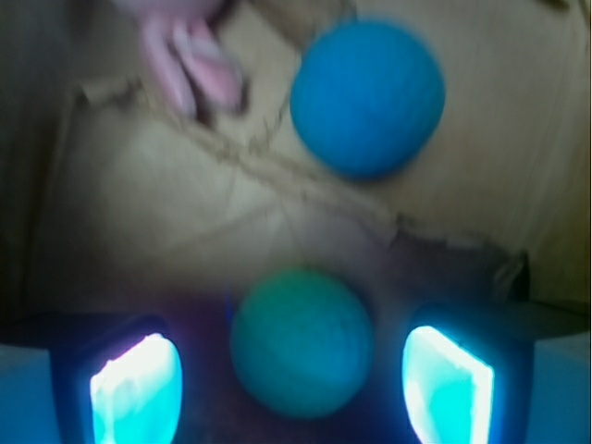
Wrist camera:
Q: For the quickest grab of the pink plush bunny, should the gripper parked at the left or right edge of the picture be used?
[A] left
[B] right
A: A
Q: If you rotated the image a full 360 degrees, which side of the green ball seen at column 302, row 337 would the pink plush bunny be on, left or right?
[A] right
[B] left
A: B
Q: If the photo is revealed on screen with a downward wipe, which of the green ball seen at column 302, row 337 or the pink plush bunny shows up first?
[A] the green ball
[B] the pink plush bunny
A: B
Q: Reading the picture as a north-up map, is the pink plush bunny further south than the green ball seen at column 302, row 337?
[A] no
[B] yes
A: A
